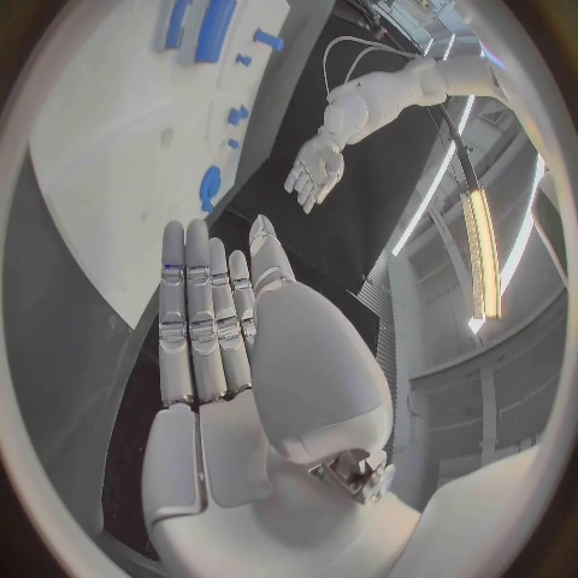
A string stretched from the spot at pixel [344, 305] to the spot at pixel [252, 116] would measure 1.073 meters.
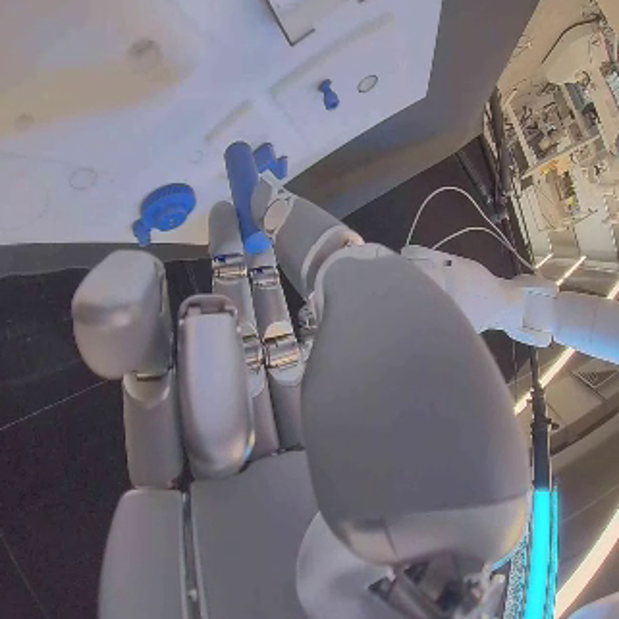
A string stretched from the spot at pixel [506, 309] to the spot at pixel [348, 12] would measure 0.434 meters.
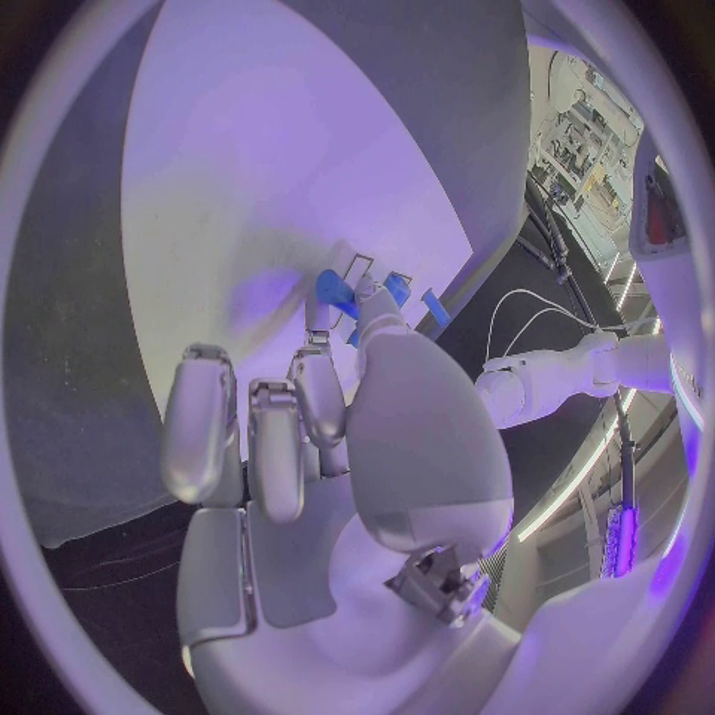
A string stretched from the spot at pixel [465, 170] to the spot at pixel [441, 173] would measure 0.041 meters.
